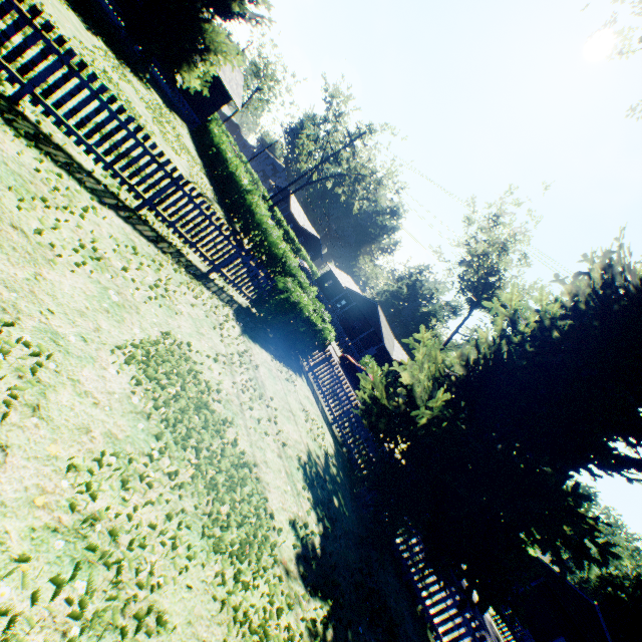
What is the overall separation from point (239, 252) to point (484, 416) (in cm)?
830

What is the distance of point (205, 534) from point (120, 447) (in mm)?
1377

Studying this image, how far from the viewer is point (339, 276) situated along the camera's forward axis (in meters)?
54.1

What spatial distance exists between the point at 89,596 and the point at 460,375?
9.69 metres

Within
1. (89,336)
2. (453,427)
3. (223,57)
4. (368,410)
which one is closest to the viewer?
(89,336)

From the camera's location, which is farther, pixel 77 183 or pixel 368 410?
pixel 368 410

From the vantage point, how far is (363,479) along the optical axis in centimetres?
836

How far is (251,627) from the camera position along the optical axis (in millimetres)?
3557

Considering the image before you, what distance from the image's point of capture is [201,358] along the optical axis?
6.15 metres

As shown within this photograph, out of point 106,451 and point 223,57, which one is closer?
point 106,451

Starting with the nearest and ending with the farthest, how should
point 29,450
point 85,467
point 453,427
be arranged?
point 29,450 < point 85,467 < point 453,427

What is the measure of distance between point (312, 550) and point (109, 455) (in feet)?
13.5

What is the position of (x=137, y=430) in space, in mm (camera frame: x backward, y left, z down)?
(-3787, 2160, 1296)

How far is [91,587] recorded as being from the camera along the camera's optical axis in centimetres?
242

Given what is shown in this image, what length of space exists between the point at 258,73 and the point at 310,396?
8281 centimetres

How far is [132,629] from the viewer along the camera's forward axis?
258 cm

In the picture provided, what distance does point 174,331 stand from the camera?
230 inches

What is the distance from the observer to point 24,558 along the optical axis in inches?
87.2

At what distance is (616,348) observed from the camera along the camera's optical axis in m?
7.82

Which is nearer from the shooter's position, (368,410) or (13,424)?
(13,424)

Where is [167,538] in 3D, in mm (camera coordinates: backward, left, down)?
(-3316, 1591, 2244)

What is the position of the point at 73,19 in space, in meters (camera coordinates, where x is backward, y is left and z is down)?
(-12.96, 9.98, -12.17)

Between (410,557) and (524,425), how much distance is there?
5061mm
